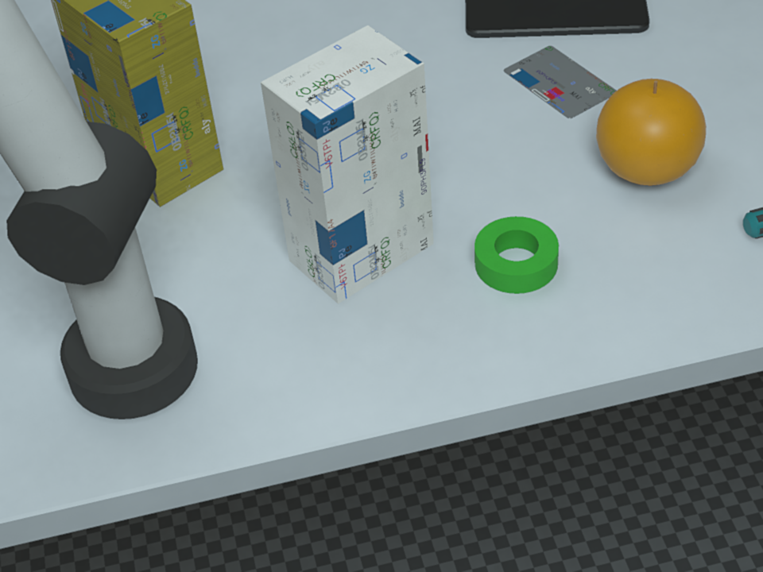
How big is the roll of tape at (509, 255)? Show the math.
Actual size ≈ 6.0 cm
Opposite edges: (474, 255), (558, 255)
Apparent size = 558 − 474 = 84 px
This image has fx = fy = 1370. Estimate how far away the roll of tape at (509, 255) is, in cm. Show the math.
Depth = focal length × actual size ÷ apparent size = 1370 × 6.0 ÷ 84 = 97.9 cm
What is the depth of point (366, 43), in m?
0.921
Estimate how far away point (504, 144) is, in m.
1.097
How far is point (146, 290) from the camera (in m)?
0.887
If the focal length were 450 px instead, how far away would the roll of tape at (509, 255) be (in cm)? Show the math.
Depth = focal length × actual size ÷ apparent size = 450 × 6.0 ÷ 84 = 32.1 cm
